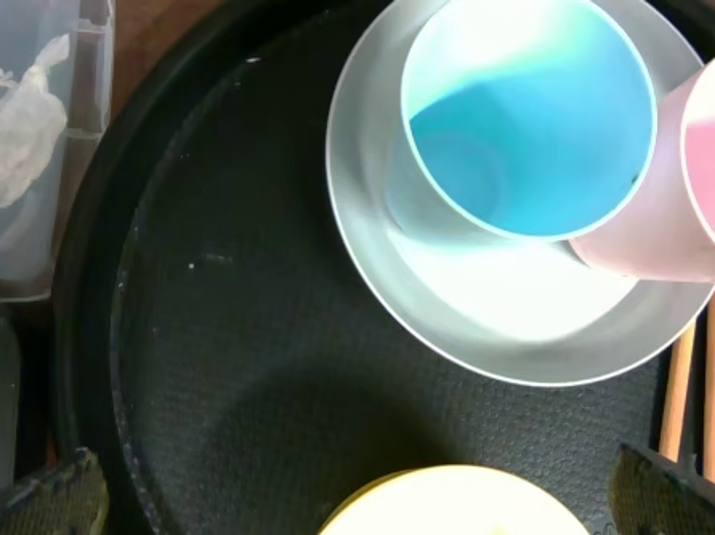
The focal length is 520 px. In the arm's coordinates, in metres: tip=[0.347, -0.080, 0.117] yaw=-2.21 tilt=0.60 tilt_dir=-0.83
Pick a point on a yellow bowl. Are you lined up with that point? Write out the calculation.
Yellow bowl: pixel (444, 521)
Spot straight below the gripper: (318, 407)
Gap right in the image ≈ 0.041 m
Gap up in the image ≈ -0.033 m
Image right, in the arm's axes = (cos(yaw), sin(yaw)) = (cos(-2.21), sin(-2.21)) = (-0.597, -0.803)
Image up, in the arm's axes = (-sin(yaw), cos(yaw)) = (0.803, -0.597)
Move = gap right · image right + gap up · image up = 0.041 · (-0.597, -0.803) + (-0.033) · (0.803, -0.597) = (-0.051, -0.013) m
Goal = tip + move = (0.347, -0.080) + (-0.051, -0.013) = (0.296, -0.093) m
Distance to move = √((-0.051)² + (-0.013)²) = 0.053 m
Lined up (within 0.02 m)? 0.053 ≥ 0.02, so no
